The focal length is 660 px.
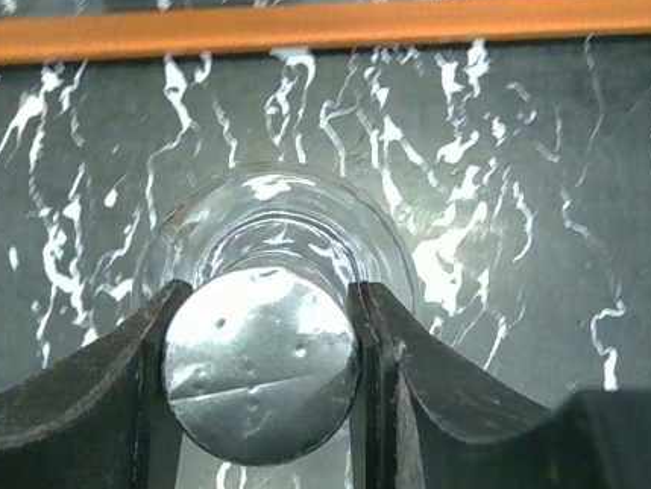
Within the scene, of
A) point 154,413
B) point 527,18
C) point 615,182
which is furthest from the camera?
point 615,182

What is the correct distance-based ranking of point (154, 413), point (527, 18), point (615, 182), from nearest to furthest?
point (154, 413) → point (527, 18) → point (615, 182)

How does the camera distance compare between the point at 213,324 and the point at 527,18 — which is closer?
the point at 213,324

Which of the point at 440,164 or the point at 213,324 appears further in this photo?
the point at 440,164

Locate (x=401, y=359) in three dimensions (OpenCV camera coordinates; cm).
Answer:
(1.1, 1.6, 9.6)

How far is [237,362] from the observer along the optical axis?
10.9 cm

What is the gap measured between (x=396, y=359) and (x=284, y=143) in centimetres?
25.9

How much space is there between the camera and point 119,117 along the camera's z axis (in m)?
0.342

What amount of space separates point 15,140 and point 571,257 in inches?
11.72

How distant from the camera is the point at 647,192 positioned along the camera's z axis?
1.138 ft

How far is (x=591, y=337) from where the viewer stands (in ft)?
1.130

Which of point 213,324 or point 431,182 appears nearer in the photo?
point 213,324

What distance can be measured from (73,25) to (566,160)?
0.858 ft

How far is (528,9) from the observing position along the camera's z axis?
1.069ft

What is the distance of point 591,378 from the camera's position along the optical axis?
1.128 feet

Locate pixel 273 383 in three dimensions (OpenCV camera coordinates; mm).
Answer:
(-9, 23, 110)

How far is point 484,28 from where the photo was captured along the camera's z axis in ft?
1.061

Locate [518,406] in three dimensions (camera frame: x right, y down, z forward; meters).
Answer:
(0.022, 0.019, 0.077)

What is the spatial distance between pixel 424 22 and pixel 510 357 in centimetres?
17.6

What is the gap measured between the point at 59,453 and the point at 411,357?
51 millimetres

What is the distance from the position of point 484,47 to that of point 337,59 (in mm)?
79

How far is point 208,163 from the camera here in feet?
1.120

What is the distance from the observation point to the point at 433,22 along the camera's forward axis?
1.061 ft
